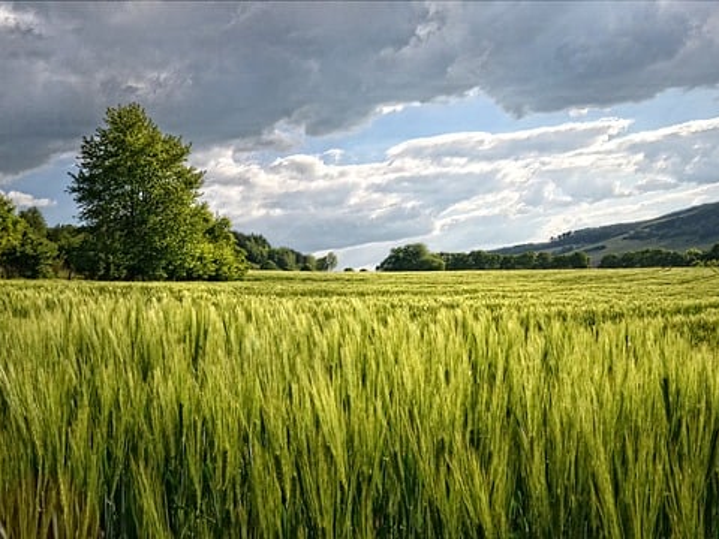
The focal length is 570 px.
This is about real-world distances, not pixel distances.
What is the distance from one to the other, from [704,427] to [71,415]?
1474 millimetres

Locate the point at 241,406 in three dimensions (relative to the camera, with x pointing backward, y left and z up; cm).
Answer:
(-132, 27, -32)

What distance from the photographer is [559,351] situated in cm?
208

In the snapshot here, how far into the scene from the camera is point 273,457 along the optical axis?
1.15 meters

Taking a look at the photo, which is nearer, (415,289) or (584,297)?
(584,297)

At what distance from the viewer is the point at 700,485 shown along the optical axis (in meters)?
1.02

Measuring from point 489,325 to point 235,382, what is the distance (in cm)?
154

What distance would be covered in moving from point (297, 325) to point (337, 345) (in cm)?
61

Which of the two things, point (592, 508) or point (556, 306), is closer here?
point (592, 508)

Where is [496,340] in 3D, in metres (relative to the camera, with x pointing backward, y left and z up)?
(-2.15, -0.52, -0.27)

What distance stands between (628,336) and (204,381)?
184 centimetres

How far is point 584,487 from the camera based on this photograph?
105 cm

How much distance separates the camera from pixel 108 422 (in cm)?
141

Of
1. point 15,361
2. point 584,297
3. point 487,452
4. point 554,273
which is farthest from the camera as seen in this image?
point 554,273

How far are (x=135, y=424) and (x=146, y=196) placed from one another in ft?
159

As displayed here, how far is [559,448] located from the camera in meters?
1.09

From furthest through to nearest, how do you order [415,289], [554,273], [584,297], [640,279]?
[554,273], [640,279], [415,289], [584,297]

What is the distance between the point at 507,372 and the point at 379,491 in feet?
2.63

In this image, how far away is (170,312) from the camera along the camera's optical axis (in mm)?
3116

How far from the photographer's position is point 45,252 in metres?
55.6

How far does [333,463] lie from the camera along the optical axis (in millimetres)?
1091

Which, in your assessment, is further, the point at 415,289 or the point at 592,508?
the point at 415,289

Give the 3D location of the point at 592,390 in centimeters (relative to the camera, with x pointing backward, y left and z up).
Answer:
(-125, -52, -27)
